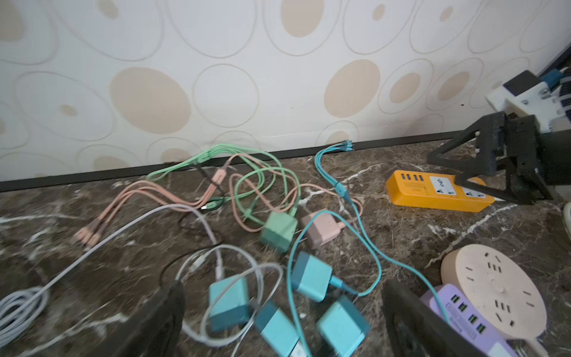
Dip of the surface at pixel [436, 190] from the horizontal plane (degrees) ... 2
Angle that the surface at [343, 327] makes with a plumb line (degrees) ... 86
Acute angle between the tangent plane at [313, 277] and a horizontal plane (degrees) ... 4
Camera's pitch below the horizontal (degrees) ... 53
